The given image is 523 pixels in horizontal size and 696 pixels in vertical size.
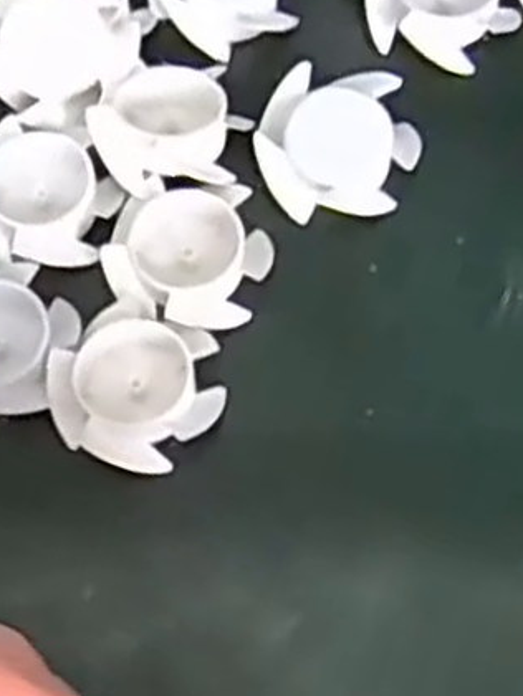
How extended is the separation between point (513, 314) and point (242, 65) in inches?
4.11

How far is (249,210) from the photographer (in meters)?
0.305

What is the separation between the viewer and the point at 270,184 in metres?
0.308

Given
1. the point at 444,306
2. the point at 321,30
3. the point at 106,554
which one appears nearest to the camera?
the point at 106,554

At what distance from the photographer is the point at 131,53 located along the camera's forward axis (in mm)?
315

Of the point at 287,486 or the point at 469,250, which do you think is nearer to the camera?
the point at 287,486

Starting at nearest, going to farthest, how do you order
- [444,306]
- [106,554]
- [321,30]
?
[106,554]
[444,306]
[321,30]

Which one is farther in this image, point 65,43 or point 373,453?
point 65,43

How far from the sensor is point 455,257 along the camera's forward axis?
30.6cm

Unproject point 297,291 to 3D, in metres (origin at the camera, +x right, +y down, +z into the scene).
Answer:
(0.009, -0.014, 0.303)

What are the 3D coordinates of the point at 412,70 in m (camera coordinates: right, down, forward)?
(0.041, -0.074, 0.329)

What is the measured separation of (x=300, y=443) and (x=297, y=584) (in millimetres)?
36

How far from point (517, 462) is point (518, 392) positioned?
1.8 centimetres

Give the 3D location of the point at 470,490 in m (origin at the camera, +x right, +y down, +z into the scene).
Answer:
(0.050, 0.034, 0.278)

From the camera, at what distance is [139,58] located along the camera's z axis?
31.6cm

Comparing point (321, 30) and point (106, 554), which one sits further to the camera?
point (321, 30)

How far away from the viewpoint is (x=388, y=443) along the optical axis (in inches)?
11.19

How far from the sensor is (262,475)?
28.0cm

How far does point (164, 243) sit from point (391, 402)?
70mm

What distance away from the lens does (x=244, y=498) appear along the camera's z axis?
0.911 feet

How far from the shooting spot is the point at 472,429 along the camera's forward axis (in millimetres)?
286

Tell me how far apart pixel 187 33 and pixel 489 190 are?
0.091 meters
